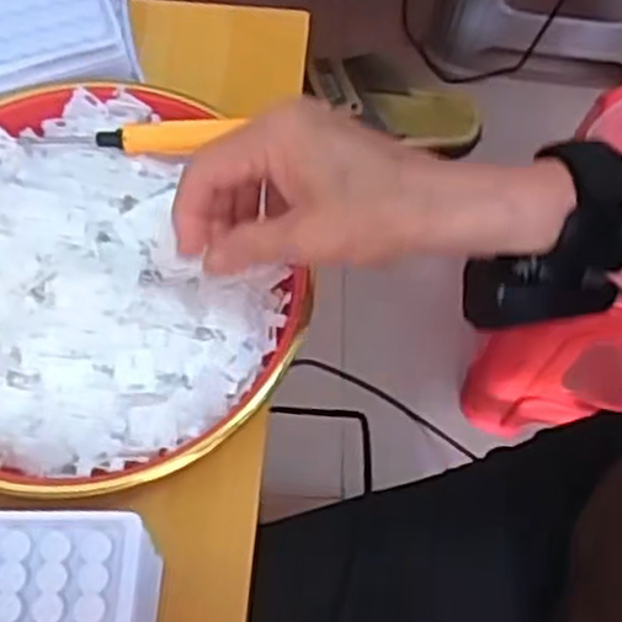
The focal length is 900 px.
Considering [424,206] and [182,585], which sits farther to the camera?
[182,585]

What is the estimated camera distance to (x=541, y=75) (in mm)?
1110

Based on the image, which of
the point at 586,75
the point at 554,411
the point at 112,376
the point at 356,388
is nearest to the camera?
the point at 112,376

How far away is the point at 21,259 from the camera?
429 mm

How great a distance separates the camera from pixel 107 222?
445 millimetres

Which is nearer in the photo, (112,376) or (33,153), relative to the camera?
(112,376)

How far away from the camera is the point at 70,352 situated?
16.13 inches

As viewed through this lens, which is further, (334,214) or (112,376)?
(112,376)

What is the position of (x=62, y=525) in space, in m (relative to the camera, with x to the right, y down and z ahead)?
(-0.096, 0.083, 0.345)

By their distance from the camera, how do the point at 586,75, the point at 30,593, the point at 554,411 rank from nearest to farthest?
the point at 30,593
the point at 554,411
the point at 586,75

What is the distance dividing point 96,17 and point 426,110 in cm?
63.5

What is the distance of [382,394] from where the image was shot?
958 mm

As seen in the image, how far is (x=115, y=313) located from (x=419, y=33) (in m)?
0.788

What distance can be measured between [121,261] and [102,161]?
0.061 m

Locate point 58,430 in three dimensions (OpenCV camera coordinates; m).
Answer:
(-0.112, 0.053, 0.399)

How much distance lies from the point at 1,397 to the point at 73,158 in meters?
0.131

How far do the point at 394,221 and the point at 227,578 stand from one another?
0.199 m

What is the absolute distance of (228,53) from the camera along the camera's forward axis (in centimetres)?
57.0

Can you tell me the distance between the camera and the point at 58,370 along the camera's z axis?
405 millimetres

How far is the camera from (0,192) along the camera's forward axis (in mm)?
447

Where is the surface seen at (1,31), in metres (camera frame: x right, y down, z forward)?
(-0.165, -0.148, 0.494)

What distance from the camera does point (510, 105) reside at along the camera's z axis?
108.7 cm

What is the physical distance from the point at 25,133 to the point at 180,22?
13.2 cm
